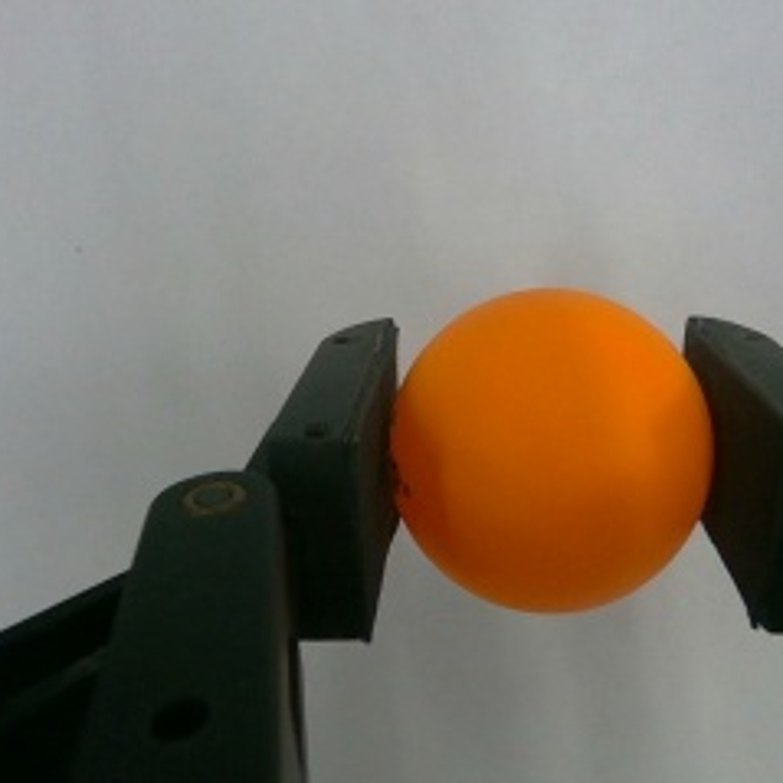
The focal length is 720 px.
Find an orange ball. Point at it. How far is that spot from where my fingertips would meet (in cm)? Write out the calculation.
Where the fingertips would meet: at (546, 434), depth ≈ 11.2 cm
Orange ball: at (552, 434), depth ≈ 8.7 cm
Ahead = object depth - fingertip depth = 8.7 - 11.2 = -2.5 cm
Right of the fingertips ≈ -0.1 cm
Down from the fingertips ≈ -0.2 cm
Distance = √(ahead² + right² + down²) = √((-2.5)² + (-0.1)² + (-0.2)²) = 2.5 cm
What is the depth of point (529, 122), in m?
0.156
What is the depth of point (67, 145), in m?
0.160
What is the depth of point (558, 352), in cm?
9.1
